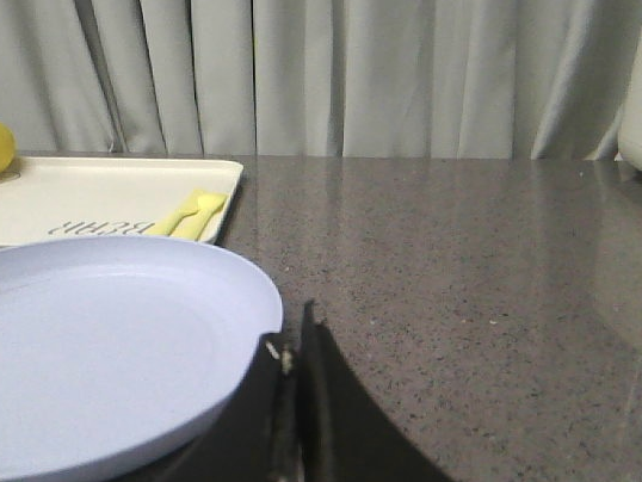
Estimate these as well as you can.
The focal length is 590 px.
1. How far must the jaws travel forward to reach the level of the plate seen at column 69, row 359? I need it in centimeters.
17 cm or so.
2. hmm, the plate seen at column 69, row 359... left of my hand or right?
Hmm, left.
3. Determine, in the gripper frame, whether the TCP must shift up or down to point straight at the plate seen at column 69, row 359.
You'd move down.
